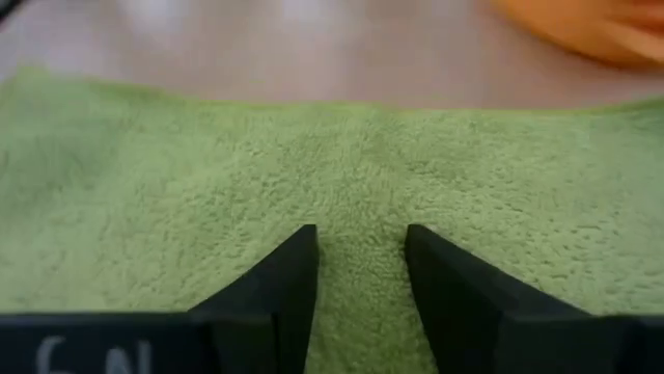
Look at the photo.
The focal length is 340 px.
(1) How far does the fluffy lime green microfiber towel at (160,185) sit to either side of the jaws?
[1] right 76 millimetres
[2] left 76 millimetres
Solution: 2
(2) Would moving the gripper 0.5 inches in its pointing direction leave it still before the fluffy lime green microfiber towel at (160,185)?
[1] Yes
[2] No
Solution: 1
